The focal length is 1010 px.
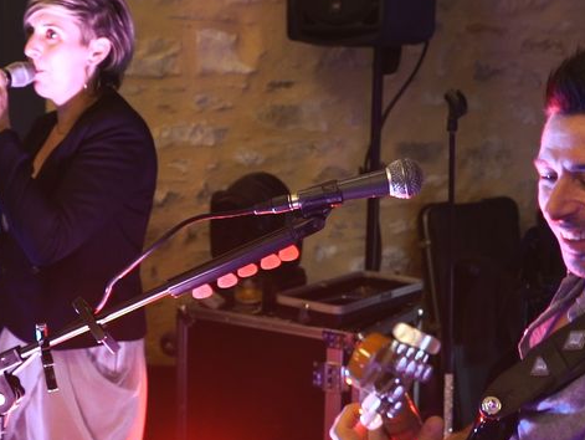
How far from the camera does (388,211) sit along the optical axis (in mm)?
4228

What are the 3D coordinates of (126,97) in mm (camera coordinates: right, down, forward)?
(-558, -410, 3388)

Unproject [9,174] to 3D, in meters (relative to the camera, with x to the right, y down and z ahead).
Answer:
(-0.59, -0.09, 2.11)

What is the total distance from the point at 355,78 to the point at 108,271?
2.00m

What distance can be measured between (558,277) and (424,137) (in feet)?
2.68

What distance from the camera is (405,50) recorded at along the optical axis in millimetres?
4166

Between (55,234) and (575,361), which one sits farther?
(55,234)

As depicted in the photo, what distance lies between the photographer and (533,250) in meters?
4.29

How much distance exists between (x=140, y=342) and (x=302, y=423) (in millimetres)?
677

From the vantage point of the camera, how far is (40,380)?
226 cm

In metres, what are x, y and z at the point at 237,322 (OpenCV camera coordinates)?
(-0.16, 0.30, 2.96)

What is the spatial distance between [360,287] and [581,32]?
2.23m

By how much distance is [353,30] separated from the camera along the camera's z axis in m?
3.52

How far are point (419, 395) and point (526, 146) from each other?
167cm

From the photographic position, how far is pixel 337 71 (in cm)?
396

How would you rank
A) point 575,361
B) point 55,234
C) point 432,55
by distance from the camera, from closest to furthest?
1. point 575,361
2. point 55,234
3. point 432,55

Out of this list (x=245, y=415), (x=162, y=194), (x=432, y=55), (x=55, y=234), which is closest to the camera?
(x=55, y=234)

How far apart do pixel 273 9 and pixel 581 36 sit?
176cm

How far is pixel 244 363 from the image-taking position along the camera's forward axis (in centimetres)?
296

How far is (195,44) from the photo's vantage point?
11.5ft

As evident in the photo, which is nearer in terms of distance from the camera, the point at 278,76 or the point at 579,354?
the point at 579,354

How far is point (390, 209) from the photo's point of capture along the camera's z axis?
424cm

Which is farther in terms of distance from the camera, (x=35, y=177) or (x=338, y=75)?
(x=338, y=75)
